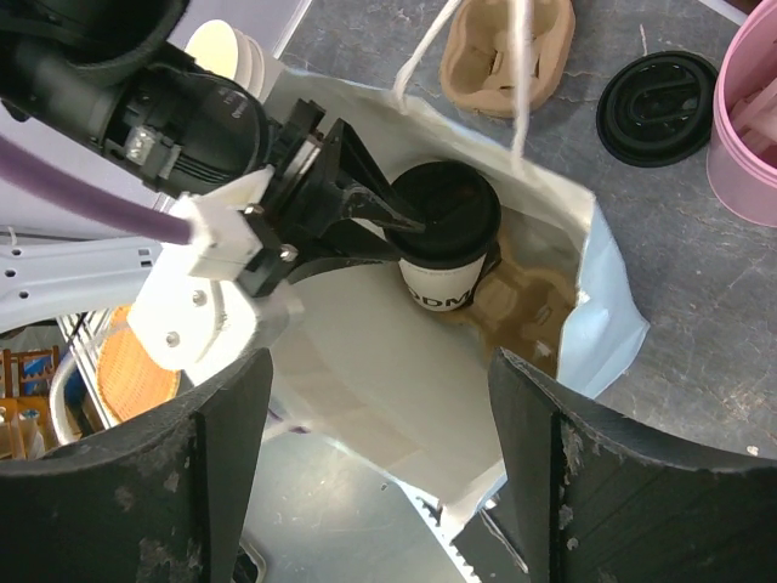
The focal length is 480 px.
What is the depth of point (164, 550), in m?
0.076
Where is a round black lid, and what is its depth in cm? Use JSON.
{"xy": [653, 114], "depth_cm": 36.6}
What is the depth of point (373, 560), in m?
0.530
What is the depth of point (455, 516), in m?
0.195
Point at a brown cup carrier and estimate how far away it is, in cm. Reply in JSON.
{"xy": [519, 309], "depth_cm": 39.9}
